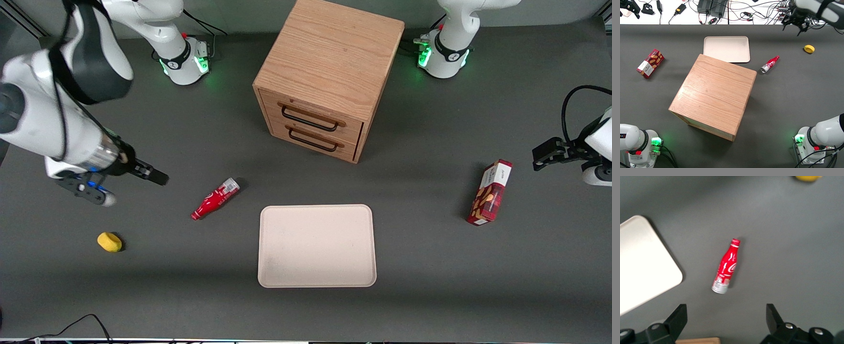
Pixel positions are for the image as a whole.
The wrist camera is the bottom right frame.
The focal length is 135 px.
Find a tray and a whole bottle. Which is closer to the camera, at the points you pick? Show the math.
Tray: pixel (644, 264), depth ~ 48.2 cm
Whole bottle: pixel (726, 266), depth ~ 41.9 cm
Depths: 41.9 < 48.2
Closer: whole bottle
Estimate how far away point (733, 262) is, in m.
0.421
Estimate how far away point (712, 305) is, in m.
0.507
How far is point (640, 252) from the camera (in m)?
0.474
